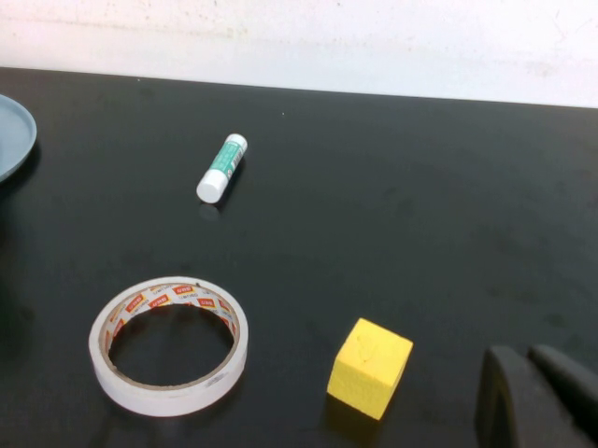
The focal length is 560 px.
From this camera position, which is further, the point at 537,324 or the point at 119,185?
the point at 119,185

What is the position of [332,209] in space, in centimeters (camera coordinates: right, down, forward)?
(3.5, -1.9, 48.6)

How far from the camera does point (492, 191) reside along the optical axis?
53.2cm

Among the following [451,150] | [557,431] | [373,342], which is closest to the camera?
[557,431]

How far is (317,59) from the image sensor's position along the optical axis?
0.643m

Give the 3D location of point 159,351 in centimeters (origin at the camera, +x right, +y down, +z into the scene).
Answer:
(-8.3, 7.6, 35.7)

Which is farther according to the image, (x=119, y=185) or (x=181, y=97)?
(x=181, y=97)

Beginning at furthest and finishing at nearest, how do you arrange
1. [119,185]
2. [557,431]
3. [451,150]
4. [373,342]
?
[451,150] → [119,185] → [373,342] → [557,431]

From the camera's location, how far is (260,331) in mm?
378

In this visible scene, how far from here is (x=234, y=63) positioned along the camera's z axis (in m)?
0.641

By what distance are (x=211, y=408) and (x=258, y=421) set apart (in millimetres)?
28

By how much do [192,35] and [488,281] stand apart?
1.333 feet

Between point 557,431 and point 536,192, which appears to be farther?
point 536,192

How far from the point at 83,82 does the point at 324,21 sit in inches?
10.52

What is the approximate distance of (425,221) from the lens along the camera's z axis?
48.7 centimetres

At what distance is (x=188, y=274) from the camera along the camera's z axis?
410 millimetres

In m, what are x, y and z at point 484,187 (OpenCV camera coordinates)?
(0.182, -0.042, 0.536)

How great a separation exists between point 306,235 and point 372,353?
0.151m

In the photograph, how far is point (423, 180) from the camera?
0.534m

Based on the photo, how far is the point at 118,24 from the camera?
611mm

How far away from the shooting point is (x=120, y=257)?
0.416 m

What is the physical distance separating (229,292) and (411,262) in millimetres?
147

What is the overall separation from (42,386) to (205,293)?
0.111 meters
